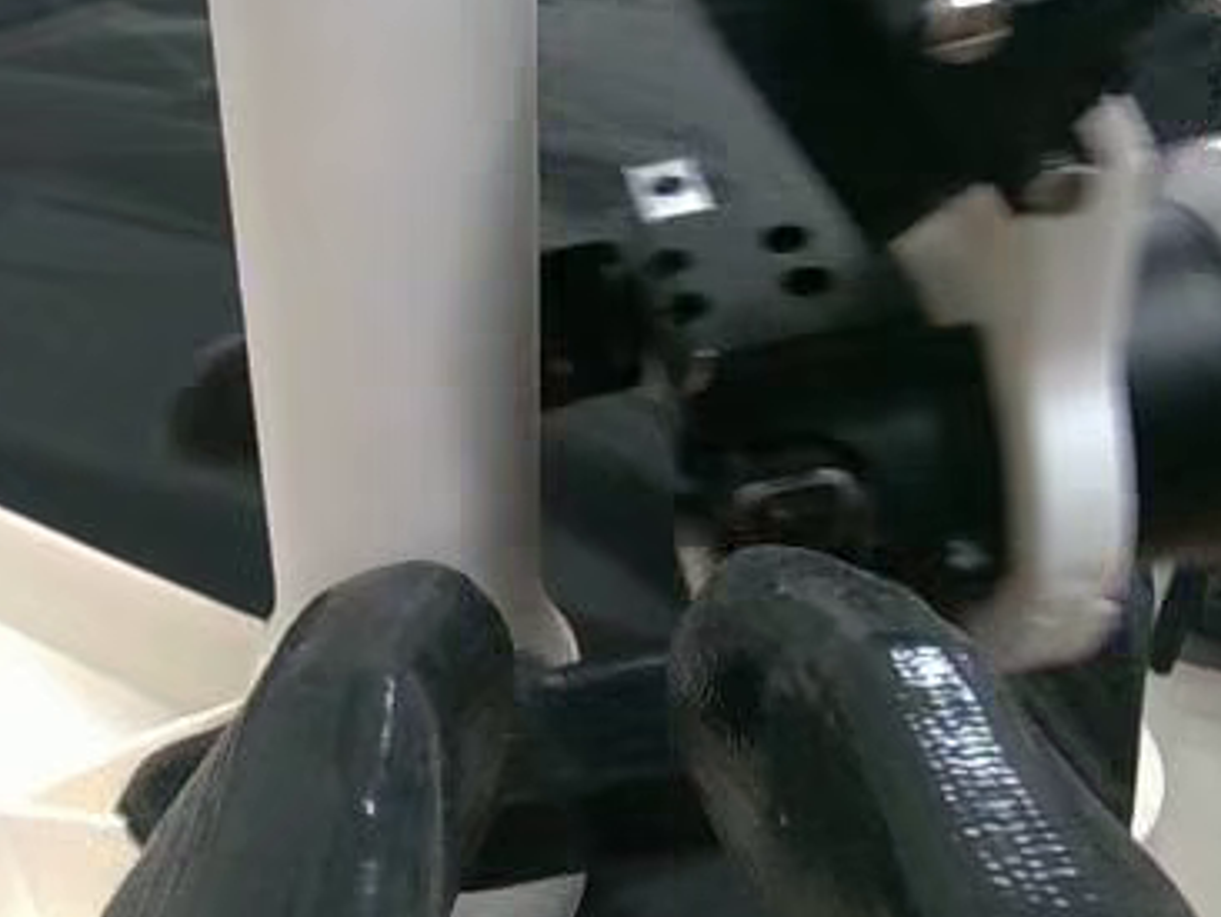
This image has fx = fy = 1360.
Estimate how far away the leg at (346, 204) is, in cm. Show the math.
Actual size ≈ 3.3 cm
Opposite edges: (236, 209), (536, 196)
Size in pixels = sqrt((536 - 236)^2 + (209 - 196)^2) = 300 px
Depth = focal length * actual size / size in pixels = 1360 * 3.3 / 300 = 15.0 cm
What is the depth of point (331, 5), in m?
0.131
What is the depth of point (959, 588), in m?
0.158
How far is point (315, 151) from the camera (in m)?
0.139
